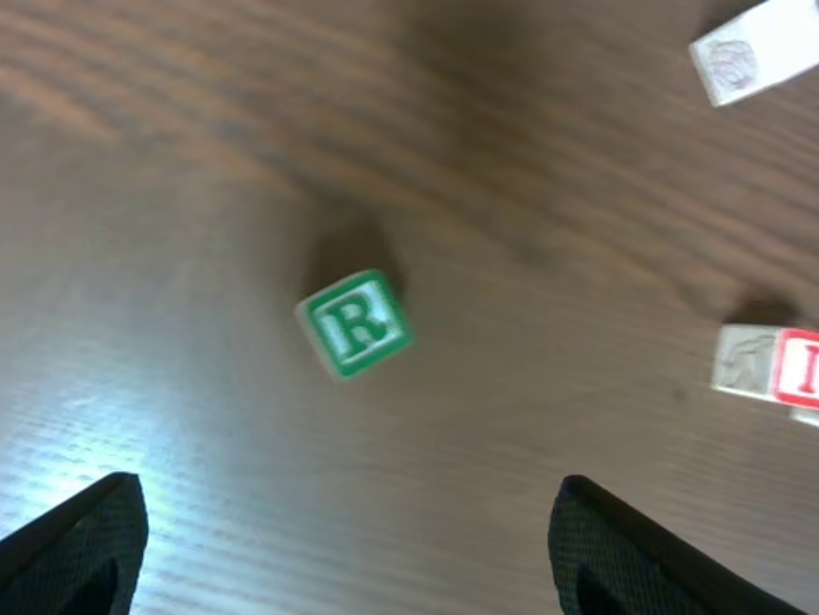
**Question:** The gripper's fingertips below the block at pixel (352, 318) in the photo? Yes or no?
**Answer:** yes

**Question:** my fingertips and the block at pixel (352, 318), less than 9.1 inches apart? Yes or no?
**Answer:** yes

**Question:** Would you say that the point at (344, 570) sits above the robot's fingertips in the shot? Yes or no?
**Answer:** no

